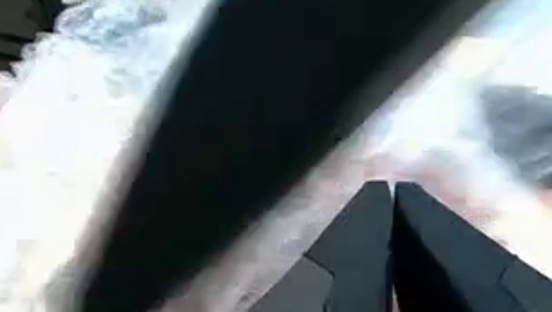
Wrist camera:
Which object, the spot at x=319, y=278 or the spot at x=437, y=211, has more distance to the camera? -> spot at x=437, y=211
how far between the spot at x=319, y=278 and the spot at x=437, y=211
Use m. -> 0.029
What is the distance between the camera and the spot at x=507, y=309 (m)? -> 0.061
How far does the spot at x=377, y=265 lie from the point of view of this shot (m)? -> 0.072
